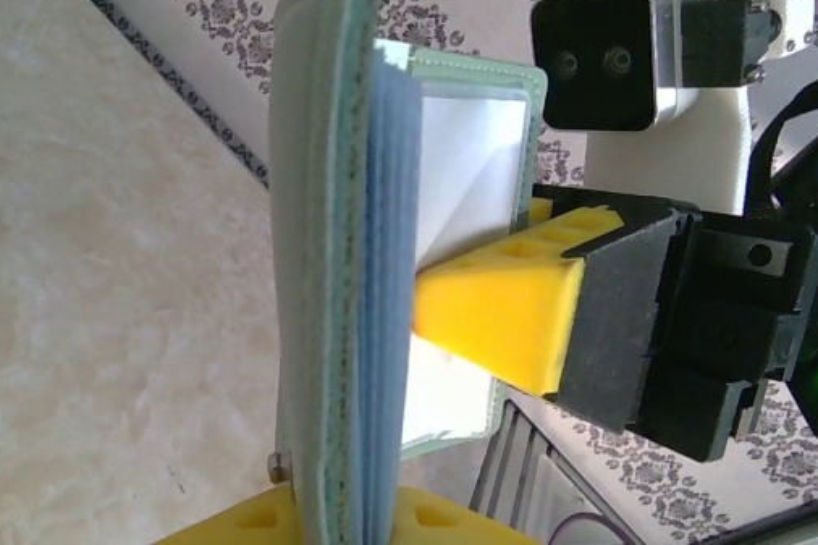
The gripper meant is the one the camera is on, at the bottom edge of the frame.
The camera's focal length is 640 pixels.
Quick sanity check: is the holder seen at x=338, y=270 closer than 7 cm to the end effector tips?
Yes
